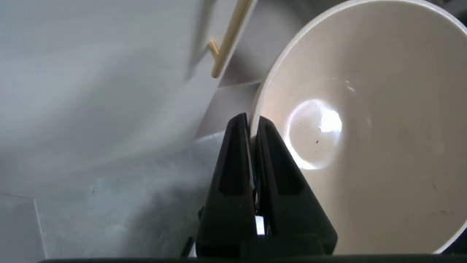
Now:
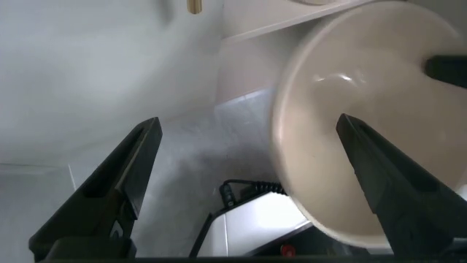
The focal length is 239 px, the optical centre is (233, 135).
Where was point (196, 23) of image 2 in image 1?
[206, 80]
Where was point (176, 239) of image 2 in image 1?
out of view
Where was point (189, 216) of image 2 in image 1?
[161, 248]
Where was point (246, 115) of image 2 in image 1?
[215, 151]
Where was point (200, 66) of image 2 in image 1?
[195, 109]
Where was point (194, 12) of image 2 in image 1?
[215, 77]
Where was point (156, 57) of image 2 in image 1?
[170, 101]
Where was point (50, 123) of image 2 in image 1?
[61, 150]
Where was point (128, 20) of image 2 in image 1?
[166, 77]
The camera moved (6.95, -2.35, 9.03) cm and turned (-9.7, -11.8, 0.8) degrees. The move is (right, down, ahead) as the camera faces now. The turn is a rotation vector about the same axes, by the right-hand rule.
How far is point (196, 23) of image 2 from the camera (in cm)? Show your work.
Match in image 1: (206, 80)
Lens distortion: small
Without the rotation = (206, 80) rotated by (9.7, 11.8, -0.8) degrees = (254, 35)
Shift in x = 254 - 196 = 58 px
Pixels from centre = 254 - 233 = 21 px
Depth = (focal length * move right - pixels from centre * move ahead) / shift = (239 * 6.95 - 21 * 9.03) / 58 = (1661.05 - 189.63) / 58 = 1471.42 / 58 = 25.4 cm
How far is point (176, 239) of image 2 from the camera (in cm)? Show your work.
Match in image 1: out of view, so can't triangulate
Estimated depth: about 67.0 cm
